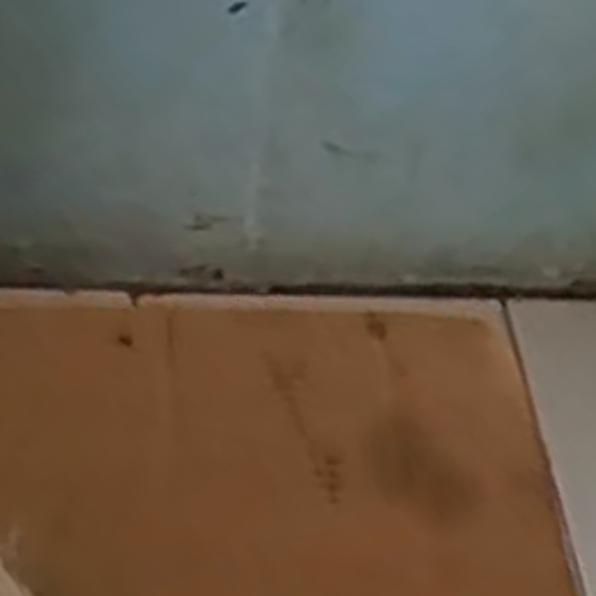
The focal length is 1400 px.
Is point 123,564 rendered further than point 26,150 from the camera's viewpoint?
No

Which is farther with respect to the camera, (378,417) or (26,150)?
(26,150)

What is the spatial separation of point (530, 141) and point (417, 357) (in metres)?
0.868

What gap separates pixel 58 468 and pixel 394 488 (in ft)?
0.405

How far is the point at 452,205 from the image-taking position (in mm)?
1440

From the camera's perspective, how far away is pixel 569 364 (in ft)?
5.087

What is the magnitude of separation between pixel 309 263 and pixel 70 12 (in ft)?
1.291

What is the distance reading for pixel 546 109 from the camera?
1.368 m

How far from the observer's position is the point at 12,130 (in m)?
1.313

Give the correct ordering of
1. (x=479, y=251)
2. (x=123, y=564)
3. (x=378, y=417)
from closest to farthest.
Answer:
(x=123, y=564)
(x=378, y=417)
(x=479, y=251)

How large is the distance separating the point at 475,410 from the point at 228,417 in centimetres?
9.5

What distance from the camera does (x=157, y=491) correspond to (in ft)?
1.660

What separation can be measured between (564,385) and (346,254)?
289mm

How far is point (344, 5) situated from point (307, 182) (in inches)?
7.78

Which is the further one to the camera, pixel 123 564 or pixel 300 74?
pixel 300 74

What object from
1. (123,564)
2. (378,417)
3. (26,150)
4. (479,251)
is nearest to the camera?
(123,564)

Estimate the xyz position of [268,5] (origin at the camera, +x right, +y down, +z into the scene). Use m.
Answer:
(-0.028, -0.269, 1.301)

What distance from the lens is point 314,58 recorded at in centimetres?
133.4

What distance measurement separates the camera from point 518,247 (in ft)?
4.863

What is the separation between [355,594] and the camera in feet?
1.553

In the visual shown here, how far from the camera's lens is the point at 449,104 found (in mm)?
1356

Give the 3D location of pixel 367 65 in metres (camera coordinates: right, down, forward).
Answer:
(0.065, -0.220, 1.336)

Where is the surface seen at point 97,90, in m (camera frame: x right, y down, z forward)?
(-0.188, -0.194, 1.315)
